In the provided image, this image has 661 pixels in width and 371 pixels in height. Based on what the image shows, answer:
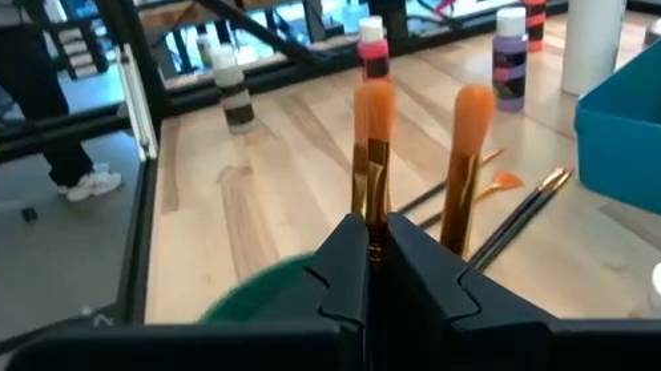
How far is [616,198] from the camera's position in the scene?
1.006ft

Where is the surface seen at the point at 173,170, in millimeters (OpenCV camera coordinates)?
(-166, -16, 462)

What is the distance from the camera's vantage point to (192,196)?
41.1 centimetres

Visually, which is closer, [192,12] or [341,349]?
[341,349]

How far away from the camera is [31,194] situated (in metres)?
2.247

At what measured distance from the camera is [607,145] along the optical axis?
11.32 inches

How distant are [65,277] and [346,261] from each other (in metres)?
1.875

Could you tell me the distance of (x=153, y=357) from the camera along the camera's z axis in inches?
1.37

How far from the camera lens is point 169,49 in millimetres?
1568

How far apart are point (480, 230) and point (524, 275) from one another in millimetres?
48

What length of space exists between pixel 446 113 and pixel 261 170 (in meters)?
0.207

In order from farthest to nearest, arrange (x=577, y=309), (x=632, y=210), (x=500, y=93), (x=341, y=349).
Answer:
(x=500, y=93), (x=632, y=210), (x=577, y=309), (x=341, y=349)

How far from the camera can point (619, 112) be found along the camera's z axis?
352 millimetres

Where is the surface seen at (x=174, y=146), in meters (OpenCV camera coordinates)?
(-0.182, -0.046, 0.510)

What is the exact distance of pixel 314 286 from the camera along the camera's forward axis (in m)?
0.069

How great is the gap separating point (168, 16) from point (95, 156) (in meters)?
1.302

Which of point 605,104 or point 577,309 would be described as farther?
point 605,104

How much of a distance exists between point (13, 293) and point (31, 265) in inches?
5.98

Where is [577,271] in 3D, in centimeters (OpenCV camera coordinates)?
(15.1, 5.3, 26.2)

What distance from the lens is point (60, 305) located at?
1.516m

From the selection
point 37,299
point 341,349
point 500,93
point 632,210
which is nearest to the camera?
point 341,349

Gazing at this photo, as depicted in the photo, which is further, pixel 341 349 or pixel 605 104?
pixel 605 104

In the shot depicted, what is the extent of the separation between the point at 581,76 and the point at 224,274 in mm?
398
